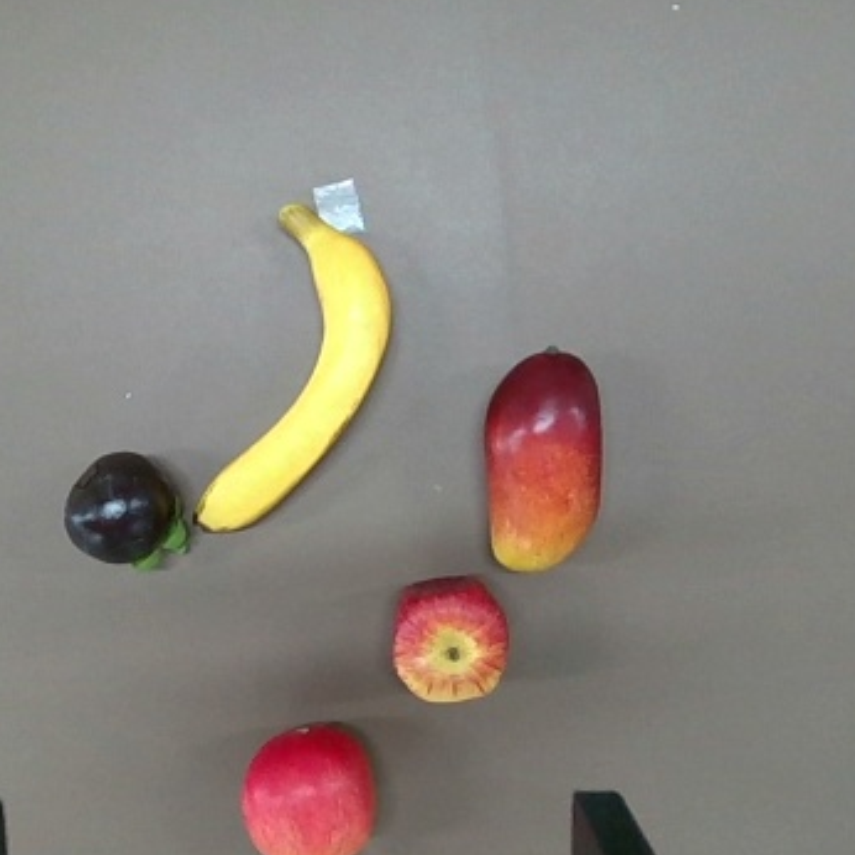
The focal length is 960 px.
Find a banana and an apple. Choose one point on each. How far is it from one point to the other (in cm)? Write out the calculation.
Banana: pixel (322, 376), depth ≈ 52.2 cm
Apple: pixel (453, 638), depth ≈ 51.2 cm
Offset across the image ≈ 15.7 cm
Depth offset = 52.2 - 51.2 = 1.0 cm
Total distance = sqrt(offset across the image^2 + depth offset^2) = sqrt(15.7^2 + 1.0^2) = 15.7 cm
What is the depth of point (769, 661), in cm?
56.2
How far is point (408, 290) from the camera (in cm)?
54.7
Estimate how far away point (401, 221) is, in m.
0.542
